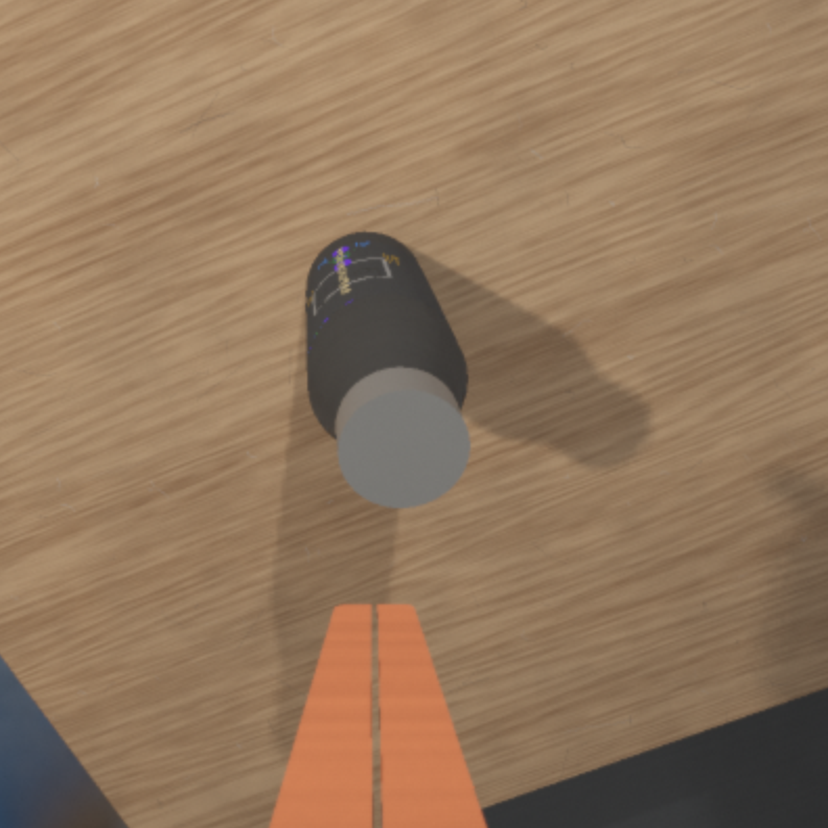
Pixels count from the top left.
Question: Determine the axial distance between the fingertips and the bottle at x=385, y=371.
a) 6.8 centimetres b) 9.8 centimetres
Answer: b

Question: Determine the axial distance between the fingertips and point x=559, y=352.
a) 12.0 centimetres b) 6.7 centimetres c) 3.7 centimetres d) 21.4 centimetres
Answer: d

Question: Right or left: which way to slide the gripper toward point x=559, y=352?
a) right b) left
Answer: a

